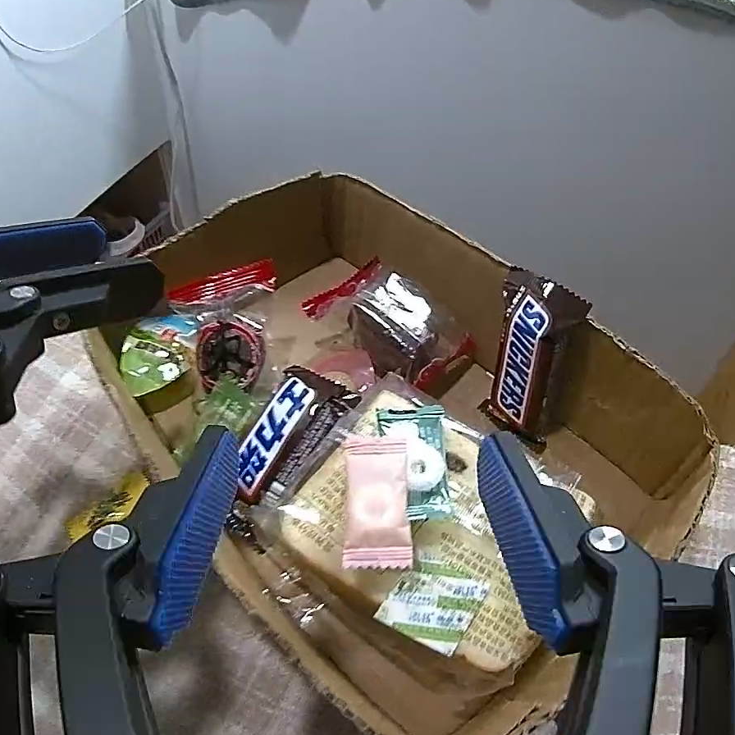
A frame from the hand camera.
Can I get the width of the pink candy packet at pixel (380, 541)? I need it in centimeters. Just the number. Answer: 2.0
